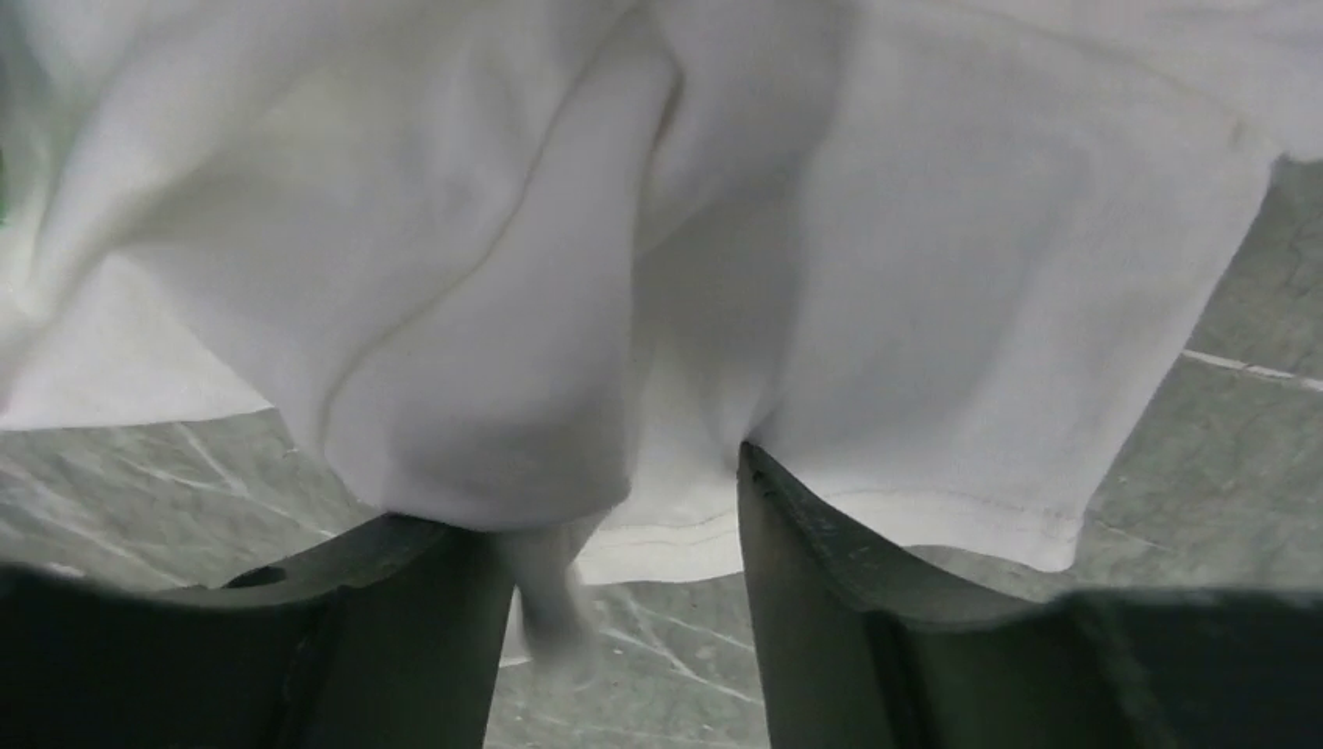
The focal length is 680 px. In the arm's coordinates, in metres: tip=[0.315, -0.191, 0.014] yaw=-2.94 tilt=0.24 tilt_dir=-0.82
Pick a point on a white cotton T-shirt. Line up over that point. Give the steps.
White cotton T-shirt: pixel (576, 241)
Going straight down, the gripper lands at: (632, 457)
Error right in the image ≈ -0.008 m
Error up in the image ≈ 0.055 m
Image right, in the arm's axes = (cos(yaw), sin(yaw)) = (cos(-2.94), sin(-2.94)) = (-0.980, -0.200)
Image up, in the arm's axes = (-sin(yaw), cos(yaw)) = (0.200, -0.980)
Move = error right · image right + error up · image up = -0.008 · (-0.980, -0.200) + 0.055 · (0.200, -0.980) = (0.019, -0.052) m
New position = tip + move = (0.315, -0.191) + (0.019, -0.052) = (0.334, -0.243) m
Distance to move = √(0.019² + (-0.052)²) = 0.055 m
Lined up before the move (within 0.02 m)? 0.055 ≥ 0.02, so no
